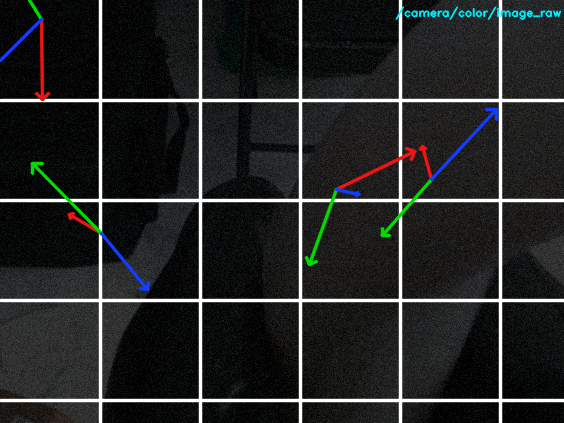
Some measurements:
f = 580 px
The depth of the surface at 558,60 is sixty millimetres.
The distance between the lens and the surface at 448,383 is sixty-eight millimetres.
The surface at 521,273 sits sixty-seven millimetres from the camera.
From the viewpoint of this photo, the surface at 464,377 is sixty-six millimetres away.
